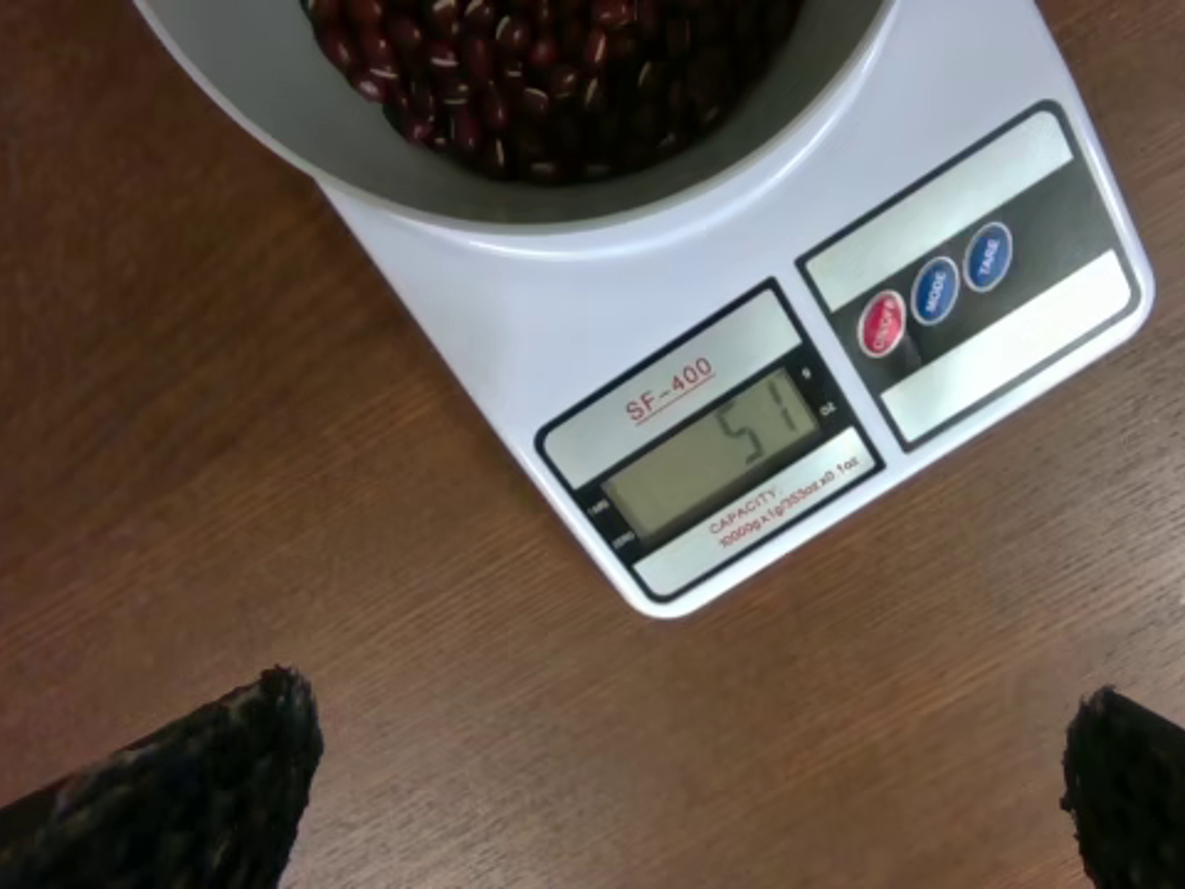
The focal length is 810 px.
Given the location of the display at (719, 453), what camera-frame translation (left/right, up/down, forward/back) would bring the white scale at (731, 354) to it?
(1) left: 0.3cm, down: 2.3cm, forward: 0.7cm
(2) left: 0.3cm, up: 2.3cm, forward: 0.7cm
1
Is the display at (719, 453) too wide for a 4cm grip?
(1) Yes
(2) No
2
